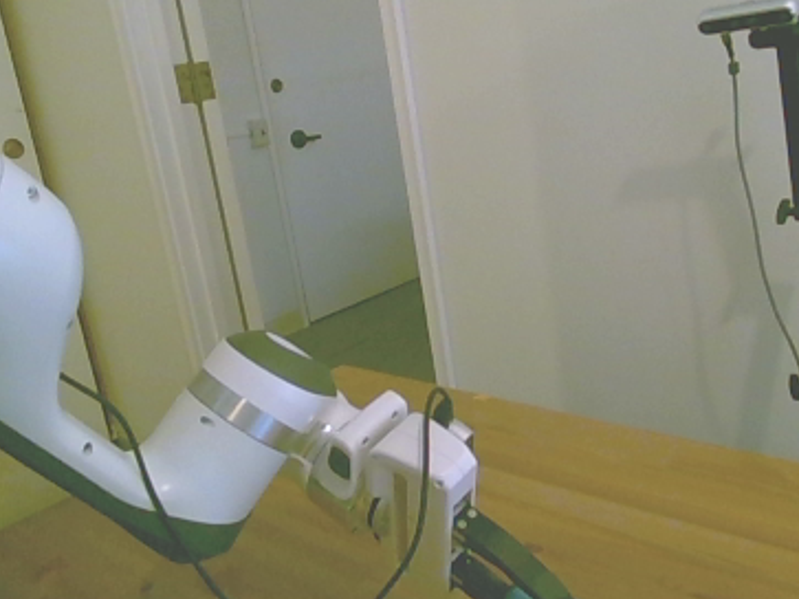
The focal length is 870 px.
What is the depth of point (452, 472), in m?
0.61
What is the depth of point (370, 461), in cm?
64.1
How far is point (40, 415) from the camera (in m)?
0.53
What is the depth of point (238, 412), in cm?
62.7
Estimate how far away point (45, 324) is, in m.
0.51
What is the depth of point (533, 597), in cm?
66.6
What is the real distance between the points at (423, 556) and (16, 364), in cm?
34.0
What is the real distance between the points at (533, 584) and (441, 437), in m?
0.12
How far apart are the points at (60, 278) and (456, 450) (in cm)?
28.3
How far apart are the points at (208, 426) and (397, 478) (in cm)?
14.4
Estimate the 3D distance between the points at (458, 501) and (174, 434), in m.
0.21
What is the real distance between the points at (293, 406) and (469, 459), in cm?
13.7
